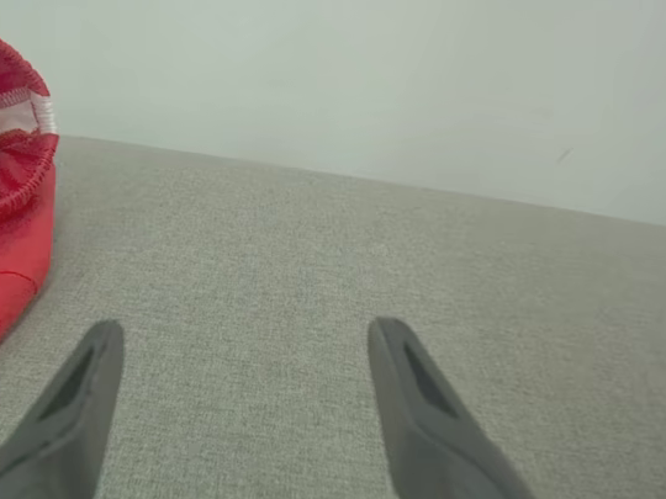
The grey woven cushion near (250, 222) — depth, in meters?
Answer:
Approximately 0.350 metres
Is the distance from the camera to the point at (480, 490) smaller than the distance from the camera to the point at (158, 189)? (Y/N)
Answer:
Y
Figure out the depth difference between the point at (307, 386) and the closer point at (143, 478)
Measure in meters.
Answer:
Approximately 0.049 metres
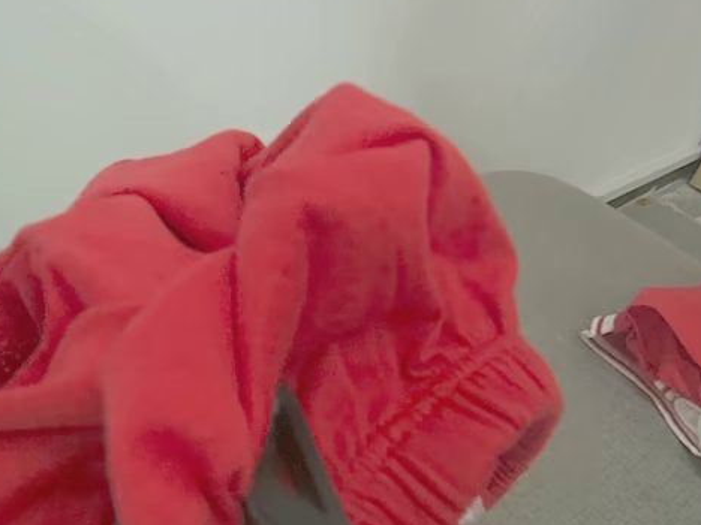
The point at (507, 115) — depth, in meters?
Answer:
Approximately 0.977 metres
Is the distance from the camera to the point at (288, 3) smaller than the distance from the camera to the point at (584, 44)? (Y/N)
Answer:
Y
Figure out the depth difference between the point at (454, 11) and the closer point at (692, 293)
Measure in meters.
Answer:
Approximately 0.218 metres
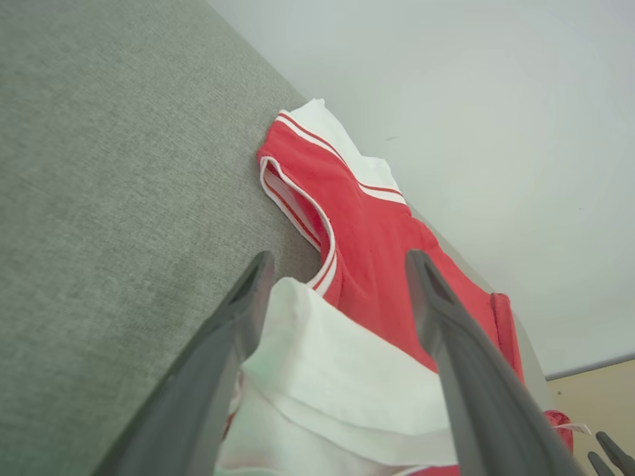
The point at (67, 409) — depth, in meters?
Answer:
Approximately 0.091 metres
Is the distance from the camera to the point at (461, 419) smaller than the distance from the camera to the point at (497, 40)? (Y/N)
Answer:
Y
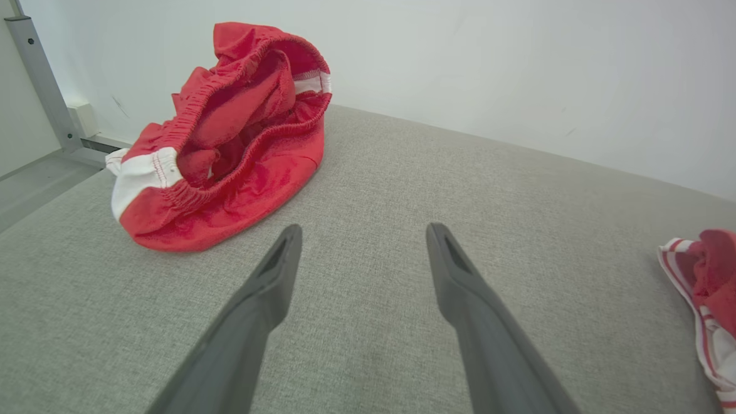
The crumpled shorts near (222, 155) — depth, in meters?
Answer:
Approximately 0.246 metres
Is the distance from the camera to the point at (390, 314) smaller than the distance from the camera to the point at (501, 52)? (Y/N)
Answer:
Y
